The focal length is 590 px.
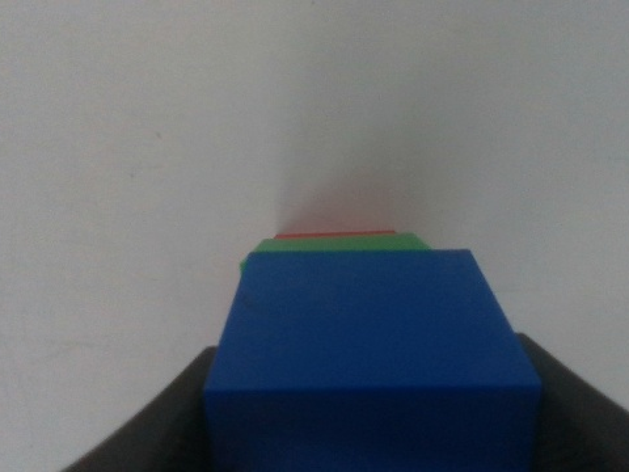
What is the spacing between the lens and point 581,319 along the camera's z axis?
0.245 metres

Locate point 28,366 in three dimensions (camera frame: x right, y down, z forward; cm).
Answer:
(-12.0, 5.5, 26.0)

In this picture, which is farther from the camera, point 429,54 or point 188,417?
point 429,54

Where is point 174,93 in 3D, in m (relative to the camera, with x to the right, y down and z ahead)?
(-0.056, -0.058, 0.246)

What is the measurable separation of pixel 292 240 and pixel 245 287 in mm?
107

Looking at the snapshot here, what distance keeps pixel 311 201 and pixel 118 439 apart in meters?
0.168

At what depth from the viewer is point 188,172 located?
24.8 cm

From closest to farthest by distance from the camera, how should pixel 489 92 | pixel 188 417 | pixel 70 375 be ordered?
pixel 188 417
pixel 489 92
pixel 70 375

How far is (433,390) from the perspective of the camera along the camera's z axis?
10.0 cm

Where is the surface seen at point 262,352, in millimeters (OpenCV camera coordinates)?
(-10, 21, 111)

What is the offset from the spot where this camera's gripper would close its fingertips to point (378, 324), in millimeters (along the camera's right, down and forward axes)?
(0, -11, 0)

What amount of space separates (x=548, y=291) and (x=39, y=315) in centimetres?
21.4

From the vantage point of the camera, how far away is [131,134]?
24.8 cm

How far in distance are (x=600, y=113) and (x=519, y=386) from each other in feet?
0.591

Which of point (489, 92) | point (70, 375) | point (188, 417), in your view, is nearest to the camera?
point (188, 417)

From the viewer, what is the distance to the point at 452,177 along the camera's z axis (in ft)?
0.797

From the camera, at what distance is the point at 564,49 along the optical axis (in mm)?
236

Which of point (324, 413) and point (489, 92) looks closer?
point (324, 413)

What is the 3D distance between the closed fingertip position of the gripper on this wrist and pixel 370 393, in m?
0.019

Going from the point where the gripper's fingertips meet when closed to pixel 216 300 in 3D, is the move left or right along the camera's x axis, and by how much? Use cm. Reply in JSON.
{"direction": "left", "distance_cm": 5.3}

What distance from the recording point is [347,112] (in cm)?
24.3

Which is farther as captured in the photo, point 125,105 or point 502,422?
point 125,105

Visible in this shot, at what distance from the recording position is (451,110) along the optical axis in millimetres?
241

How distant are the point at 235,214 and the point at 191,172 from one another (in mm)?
24

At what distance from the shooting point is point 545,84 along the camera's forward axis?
0.238m

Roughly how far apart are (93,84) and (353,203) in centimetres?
11.5

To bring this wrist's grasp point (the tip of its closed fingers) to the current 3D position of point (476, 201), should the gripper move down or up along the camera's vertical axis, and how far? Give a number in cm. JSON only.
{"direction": "up", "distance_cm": 4.4}
